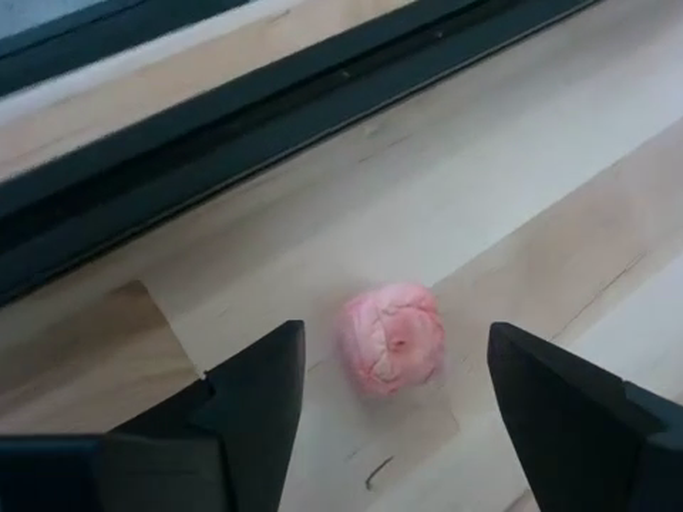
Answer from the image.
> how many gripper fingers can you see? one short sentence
there are two gripper fingers in view.
> What's the z-distance of the point at column 182, row 157 from the camera in centimeters? Number only.
12.8
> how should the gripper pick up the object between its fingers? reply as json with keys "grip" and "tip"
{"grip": "gentle pinch from both sides", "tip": "close slowly and use light force, since it looks soft and creased"}
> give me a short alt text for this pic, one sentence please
a crinkled, round pink object sits on a pale wooden surface between two dark gripper fingers.
